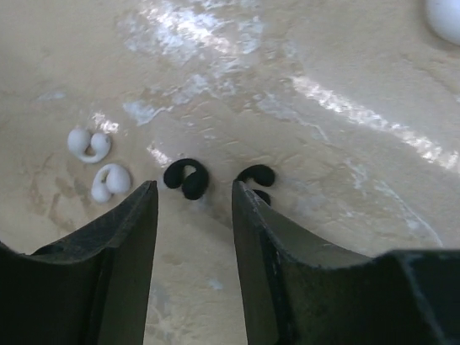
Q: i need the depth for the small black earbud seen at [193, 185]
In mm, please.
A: 191 millimetres
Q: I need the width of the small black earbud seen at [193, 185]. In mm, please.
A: 18 millimetres
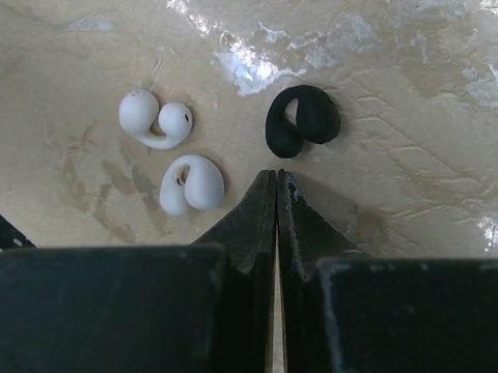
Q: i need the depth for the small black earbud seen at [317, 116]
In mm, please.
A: 133 millimetres
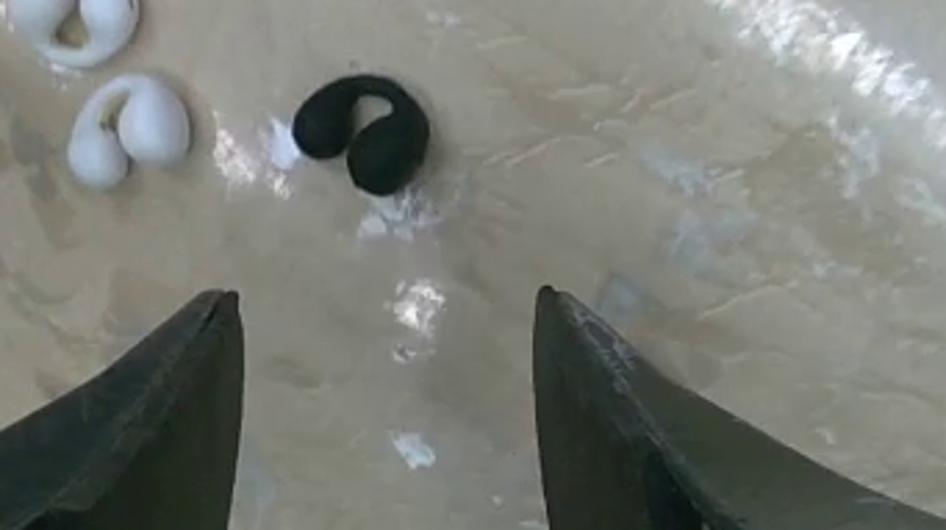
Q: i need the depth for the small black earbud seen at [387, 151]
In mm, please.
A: 215 millimetres
